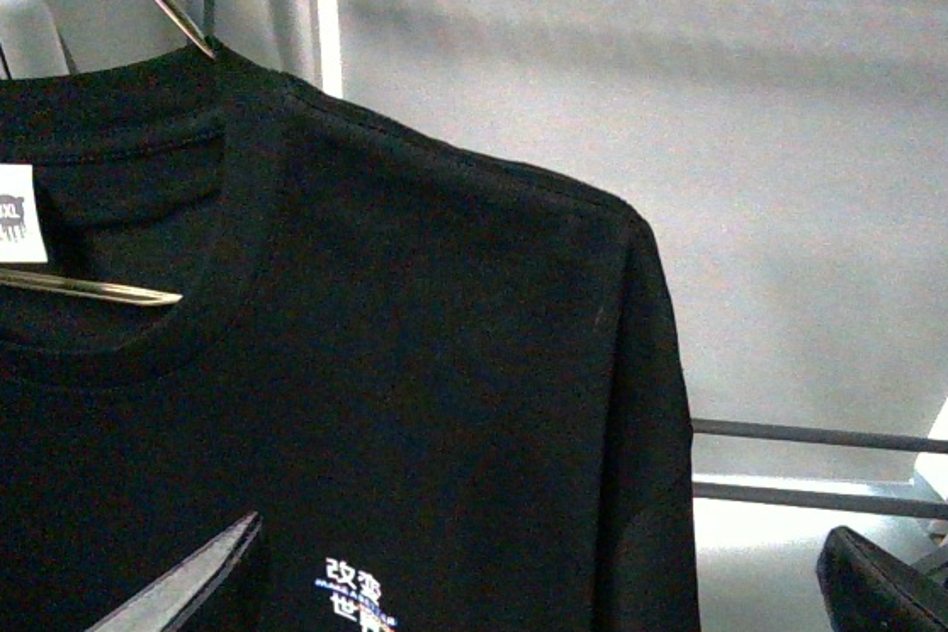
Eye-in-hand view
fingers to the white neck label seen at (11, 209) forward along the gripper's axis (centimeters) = 16.8
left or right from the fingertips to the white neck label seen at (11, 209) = left
